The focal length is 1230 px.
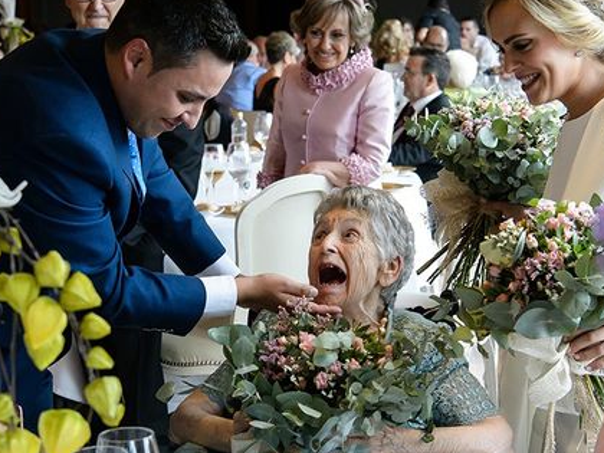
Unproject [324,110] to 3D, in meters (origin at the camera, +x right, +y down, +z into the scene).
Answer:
(0.10, -0.50, 5.27)

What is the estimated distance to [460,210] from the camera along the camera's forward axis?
3.42m

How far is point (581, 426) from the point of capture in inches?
108

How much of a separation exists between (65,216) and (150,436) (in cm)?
106

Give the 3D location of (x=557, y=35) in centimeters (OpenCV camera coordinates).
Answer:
(58, -43, 277)

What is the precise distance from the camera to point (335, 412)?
2299mm

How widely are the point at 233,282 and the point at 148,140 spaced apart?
453mm

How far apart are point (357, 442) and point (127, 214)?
0.92 meters

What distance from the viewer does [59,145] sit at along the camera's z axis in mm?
2693

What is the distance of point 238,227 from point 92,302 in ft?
10.8

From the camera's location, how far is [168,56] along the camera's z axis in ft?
8.90

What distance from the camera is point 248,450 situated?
2367mm

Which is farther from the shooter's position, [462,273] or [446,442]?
[462,273]

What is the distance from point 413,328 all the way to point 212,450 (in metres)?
0.53

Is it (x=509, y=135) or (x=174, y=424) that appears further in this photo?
(x=509, y=135)

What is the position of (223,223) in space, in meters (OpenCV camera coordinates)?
(-0.32, -0.01, 4.95)

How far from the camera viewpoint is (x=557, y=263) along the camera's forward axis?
2338mm

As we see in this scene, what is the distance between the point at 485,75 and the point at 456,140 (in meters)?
7.65

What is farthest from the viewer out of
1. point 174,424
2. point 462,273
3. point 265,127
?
point 265,127

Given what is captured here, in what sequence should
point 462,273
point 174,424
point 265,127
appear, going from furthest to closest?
point 265,127 > point 462,273 > point 174,424

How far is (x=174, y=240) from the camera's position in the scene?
3.29 meters

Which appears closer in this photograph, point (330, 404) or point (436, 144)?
point (330, 404)

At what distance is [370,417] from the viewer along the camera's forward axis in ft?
7.66
